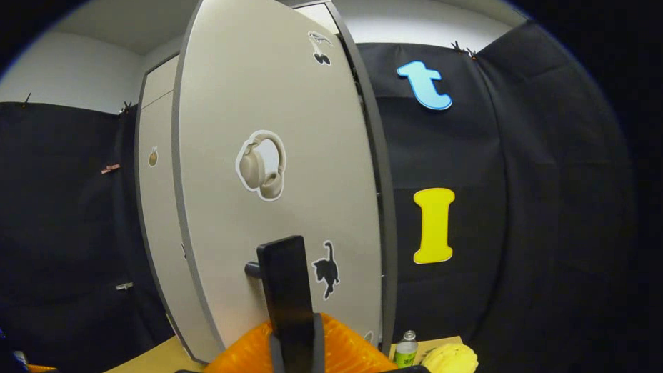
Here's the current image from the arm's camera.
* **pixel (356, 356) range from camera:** 7.6 cm
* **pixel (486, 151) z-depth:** 64.0 cm
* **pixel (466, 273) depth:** 60.7 cm
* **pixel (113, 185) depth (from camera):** 67.0 cm
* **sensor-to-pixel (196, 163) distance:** 11.8 cm
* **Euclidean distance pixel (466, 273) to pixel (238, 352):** 75.8 cm
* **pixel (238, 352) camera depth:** 7.4 cm
